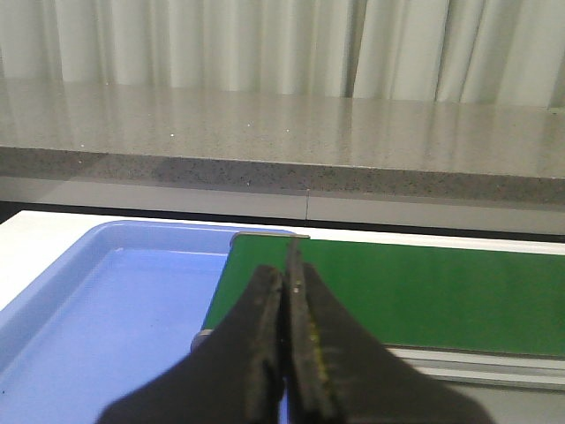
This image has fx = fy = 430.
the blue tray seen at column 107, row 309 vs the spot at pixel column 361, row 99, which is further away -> the spot at pixel column 361, row 99
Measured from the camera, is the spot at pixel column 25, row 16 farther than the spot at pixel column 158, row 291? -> yes
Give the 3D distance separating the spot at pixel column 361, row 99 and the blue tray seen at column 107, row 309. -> ~907 mm
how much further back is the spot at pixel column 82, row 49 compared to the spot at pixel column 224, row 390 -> ~1115 mm
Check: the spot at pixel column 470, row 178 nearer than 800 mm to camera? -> yes
